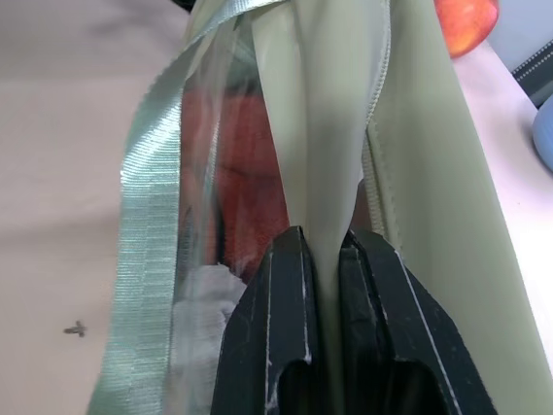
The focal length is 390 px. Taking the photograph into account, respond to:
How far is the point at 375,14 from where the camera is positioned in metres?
0.111

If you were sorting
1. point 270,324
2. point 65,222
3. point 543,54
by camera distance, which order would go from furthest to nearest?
point 543,54 > point 65,222 > point 270,324

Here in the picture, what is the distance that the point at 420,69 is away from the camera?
114mm

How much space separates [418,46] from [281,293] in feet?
0.303

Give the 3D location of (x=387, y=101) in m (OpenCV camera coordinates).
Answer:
(0.034, -0.032, 0.116)

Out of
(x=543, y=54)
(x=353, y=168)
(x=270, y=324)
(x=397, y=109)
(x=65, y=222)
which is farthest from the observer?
(x=543, y=54)

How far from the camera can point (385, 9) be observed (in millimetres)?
118

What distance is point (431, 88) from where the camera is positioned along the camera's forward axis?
0.112 meters

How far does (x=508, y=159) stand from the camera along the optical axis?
0.438 metres

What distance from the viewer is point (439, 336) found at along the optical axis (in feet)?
0.199

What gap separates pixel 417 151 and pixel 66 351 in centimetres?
16.3

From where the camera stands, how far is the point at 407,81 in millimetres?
115

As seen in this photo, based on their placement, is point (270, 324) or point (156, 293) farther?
point (156, 293)

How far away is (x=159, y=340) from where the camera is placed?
0.132 m

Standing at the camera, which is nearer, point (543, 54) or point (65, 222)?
point (65, 222)

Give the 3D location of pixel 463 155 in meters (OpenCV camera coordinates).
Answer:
(0.052, -0.014, 0.104)

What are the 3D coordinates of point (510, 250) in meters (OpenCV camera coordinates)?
(0.061, 0.011, 0.097)

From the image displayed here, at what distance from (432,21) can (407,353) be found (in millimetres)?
107

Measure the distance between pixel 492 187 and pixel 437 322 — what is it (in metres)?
0.056

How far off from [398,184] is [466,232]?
2.2 centimetres

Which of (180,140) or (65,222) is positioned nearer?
(180,140)

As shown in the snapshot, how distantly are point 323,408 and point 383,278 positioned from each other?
25 millimetres

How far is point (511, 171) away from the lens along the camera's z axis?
431mm
